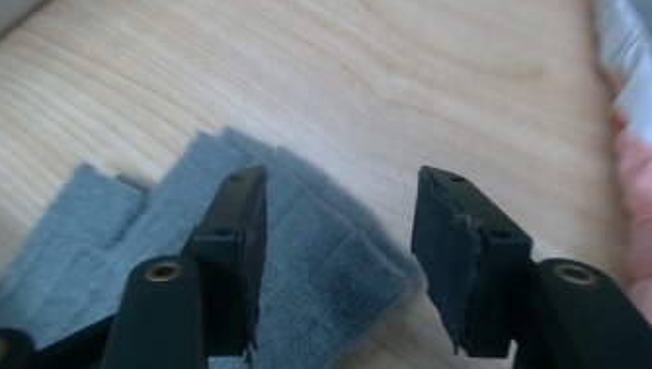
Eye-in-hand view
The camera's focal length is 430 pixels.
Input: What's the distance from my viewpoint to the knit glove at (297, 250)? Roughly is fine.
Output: About 13 centimeters.
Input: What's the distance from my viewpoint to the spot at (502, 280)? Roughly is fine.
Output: About 7 centimeters.
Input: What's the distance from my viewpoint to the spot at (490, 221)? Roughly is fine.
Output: About 8 centimeters.
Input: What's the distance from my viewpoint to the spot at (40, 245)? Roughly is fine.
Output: About 14 centimeters.
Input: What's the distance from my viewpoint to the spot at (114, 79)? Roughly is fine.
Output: About 19 centimeters.
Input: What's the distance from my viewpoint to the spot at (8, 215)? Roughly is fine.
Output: About 17 centimeters.
